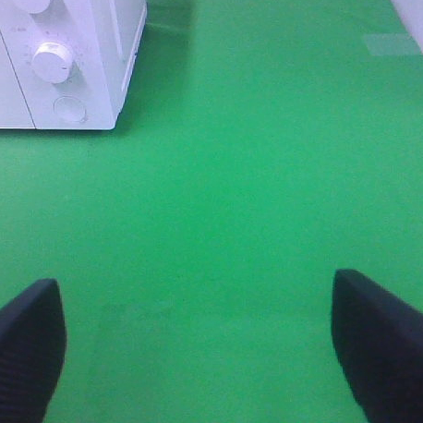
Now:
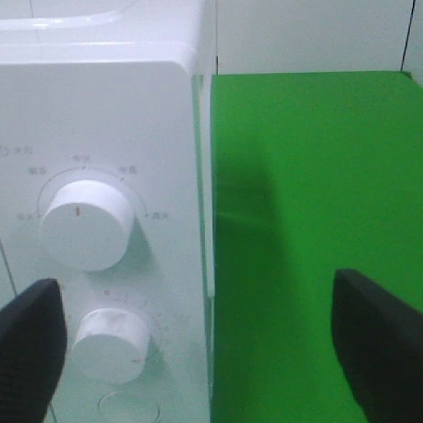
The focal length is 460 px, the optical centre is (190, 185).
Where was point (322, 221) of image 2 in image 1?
[225, 29]
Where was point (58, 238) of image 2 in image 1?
out of view
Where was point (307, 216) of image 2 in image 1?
[214, 26]
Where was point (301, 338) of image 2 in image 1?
[185, 93]
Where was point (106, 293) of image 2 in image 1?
[47, 32]
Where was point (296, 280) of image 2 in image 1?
[192, 64]
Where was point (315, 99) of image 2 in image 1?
out of view
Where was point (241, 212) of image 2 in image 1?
[168, 23]
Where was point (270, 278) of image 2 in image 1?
[175, 63]
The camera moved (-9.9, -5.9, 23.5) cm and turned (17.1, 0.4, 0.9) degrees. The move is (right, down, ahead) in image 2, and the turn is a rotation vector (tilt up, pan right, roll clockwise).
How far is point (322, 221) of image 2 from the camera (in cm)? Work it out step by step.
Match in image 1: (225, 29)
Lens distortion: small
Corrected for the turn = (225, 29) rotated by (-17.1, -0.4, -0.9) degrees = (219, 171)
Shift in x = 219 - 322 = -103 px
Pixels from centre = 219 - 190 = 29 px
Depth = (focal length * move right - pixels from centre * move ahead) / shift = (460 * (-9.9) - 29 * 23.5) / (-103) = (-4554 - 681.5) / (-103) = -5235.5 / (-103) = 50.8 cm
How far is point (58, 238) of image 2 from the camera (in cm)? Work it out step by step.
Match in image 1: out of view, so can't triangulate
Depth by eye ~ 19.2 cm
